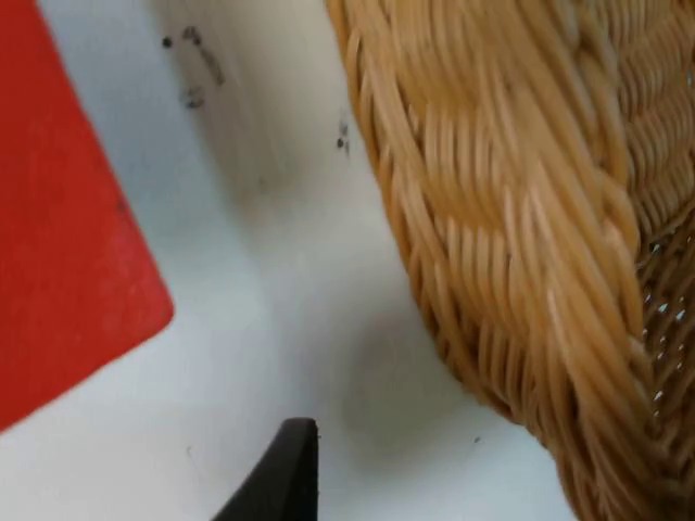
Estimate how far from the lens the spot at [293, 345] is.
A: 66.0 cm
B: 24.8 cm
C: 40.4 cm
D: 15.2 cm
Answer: D: 15.2 cm
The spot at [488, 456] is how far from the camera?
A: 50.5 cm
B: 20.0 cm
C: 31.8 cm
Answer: B: 20.0 cm
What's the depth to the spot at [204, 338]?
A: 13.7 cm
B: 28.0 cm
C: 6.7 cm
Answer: A: 13.7 cm
